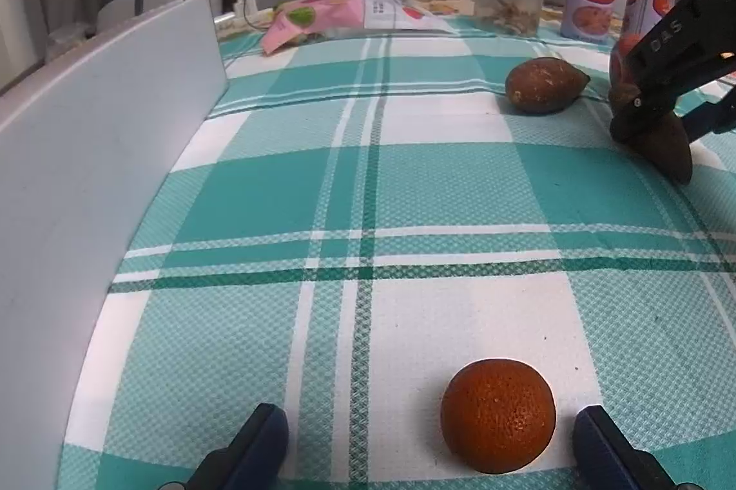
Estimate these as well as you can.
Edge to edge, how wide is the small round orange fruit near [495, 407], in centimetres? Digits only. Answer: 3.0
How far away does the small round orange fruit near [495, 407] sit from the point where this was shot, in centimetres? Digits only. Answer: 9.6
